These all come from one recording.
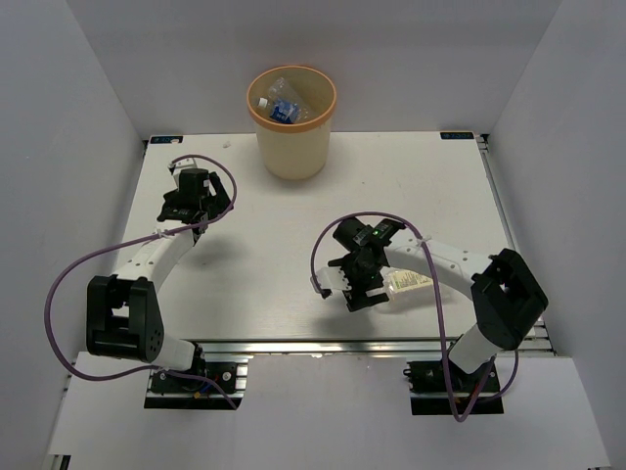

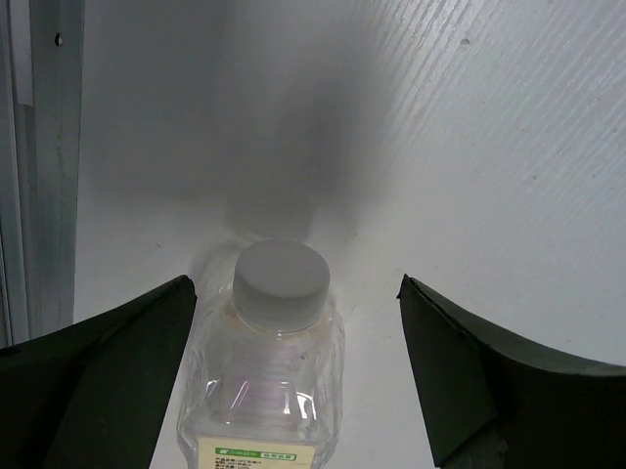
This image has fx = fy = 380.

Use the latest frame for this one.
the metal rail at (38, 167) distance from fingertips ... 5 inches
